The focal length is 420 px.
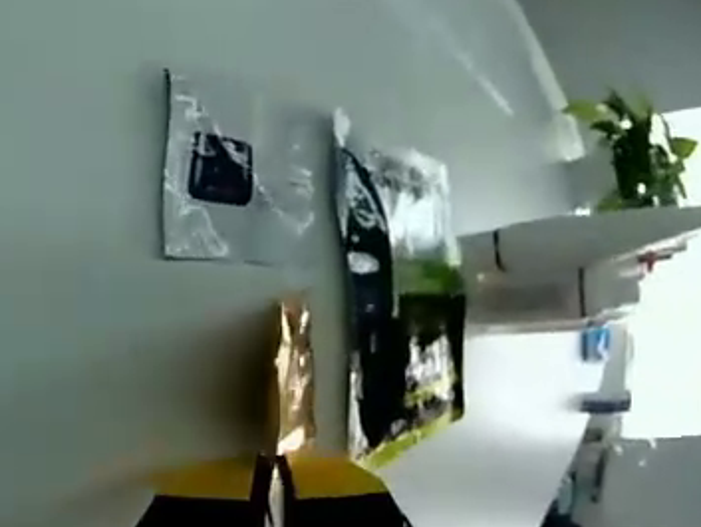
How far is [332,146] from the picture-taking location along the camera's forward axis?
17.2 centimetres

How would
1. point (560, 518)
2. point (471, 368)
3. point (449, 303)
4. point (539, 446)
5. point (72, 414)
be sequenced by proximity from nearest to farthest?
1. point (72, 414)
2. point (449, 303)
3. point (471, 368)
4. point (539, 446)
5. point (560, 518)

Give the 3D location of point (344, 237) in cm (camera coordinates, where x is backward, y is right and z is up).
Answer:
(-16.7, -0.2, 1.0)

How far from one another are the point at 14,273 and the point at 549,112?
0.992m

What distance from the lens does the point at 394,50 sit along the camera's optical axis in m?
0.237

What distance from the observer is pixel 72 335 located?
85 millimetres

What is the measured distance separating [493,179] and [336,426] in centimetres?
27.3

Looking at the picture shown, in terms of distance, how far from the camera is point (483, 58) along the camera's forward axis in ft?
1.389

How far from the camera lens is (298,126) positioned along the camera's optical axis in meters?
0.158

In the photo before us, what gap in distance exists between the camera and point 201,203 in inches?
4.68

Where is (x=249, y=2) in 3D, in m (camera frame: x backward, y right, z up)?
(-0.144, -0.037, 0.106)

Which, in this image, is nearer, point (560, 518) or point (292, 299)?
point (292, 299)

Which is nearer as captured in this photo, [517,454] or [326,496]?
[326,496]

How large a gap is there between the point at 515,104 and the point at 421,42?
0.295 meters

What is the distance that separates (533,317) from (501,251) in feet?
0.133

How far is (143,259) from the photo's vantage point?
0.103 m

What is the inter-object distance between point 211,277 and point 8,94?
7.9 cm

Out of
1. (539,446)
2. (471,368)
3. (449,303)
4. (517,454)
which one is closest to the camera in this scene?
(449,303)

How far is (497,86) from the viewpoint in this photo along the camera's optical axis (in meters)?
0.443

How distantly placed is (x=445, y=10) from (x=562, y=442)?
66.2cm

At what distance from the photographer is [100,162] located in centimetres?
9.5

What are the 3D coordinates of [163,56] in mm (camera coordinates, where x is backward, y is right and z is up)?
(-112, -57, 66)

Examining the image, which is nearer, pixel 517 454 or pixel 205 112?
pixel 205 112
